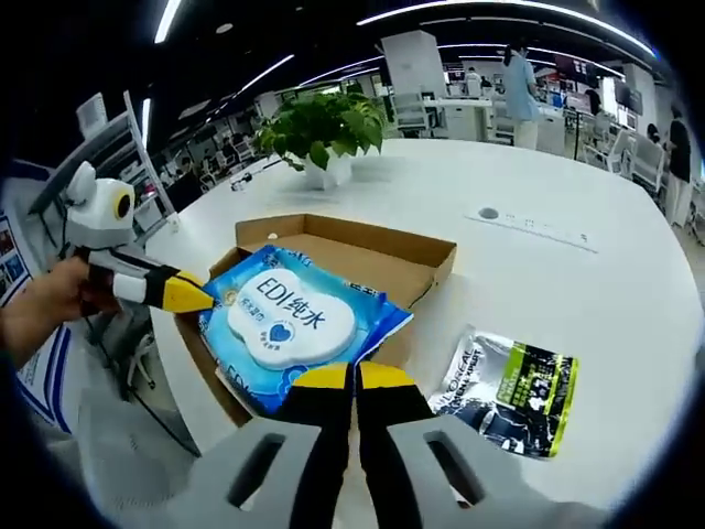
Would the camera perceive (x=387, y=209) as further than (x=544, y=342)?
Yes

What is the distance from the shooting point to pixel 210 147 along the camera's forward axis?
15.747 ft

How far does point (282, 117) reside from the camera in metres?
0.478

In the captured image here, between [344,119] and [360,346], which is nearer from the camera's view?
[360,346]

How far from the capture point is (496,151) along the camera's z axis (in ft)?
2.136

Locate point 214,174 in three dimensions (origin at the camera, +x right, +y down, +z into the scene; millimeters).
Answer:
(-3474, -2129, 4749)

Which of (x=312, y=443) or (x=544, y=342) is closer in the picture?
(x=312, y=443)

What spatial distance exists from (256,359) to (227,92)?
680.4 cm

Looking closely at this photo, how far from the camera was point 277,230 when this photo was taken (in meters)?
0.407

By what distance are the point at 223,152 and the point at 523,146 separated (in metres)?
6.342

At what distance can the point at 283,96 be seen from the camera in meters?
5.096

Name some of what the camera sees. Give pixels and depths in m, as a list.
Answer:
- white table [551, 287]: 0.237 m

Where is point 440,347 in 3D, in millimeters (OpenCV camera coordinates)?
(97, 99, 235)

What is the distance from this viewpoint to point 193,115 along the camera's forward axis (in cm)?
417.1

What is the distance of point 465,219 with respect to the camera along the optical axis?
397mm

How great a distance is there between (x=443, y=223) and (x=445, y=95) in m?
5.440

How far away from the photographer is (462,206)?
1.420ft

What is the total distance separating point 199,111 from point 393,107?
5.214 metres
